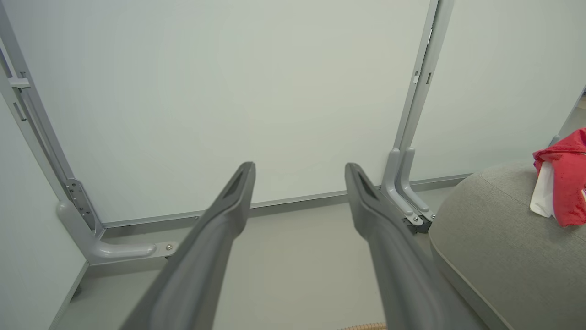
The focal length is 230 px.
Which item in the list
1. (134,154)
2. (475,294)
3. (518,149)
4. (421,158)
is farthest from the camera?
(518,149)

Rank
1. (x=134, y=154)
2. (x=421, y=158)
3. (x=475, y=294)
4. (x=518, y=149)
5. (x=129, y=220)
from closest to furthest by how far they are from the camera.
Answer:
(x=475, y=294) < (x=134, y=154) < (x=129, y=220) < (x=421, y=158) < (x=518, y=149)

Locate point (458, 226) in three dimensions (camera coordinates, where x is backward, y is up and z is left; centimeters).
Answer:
(-50.2, -15.5, -37.7)

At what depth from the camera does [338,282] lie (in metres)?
0.598

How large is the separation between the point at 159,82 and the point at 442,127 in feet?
2.975

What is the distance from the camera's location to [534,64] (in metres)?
0.778

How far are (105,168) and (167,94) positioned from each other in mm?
263

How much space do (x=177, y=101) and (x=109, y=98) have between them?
0.476 ft

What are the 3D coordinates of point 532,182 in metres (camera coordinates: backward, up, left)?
(-0.429, -0.048, -0.478)

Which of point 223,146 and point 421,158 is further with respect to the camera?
point 421,158

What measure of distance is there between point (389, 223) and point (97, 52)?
2.050ft

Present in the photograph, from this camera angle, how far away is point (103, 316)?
1.625ft

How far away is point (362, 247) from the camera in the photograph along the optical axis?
0.697 metres

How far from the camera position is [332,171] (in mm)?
769

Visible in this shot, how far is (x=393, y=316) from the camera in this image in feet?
0.199

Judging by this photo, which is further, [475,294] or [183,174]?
[183,174]

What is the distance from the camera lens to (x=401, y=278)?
2.40 inches

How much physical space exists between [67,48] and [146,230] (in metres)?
0.540

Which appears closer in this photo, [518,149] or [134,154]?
[134,154]

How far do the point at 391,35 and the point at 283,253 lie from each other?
688 mm

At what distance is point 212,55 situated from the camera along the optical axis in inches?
20.05

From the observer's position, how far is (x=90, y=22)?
0.419m

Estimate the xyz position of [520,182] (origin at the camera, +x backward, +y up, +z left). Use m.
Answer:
(-0.438, -0.049, -0.461)
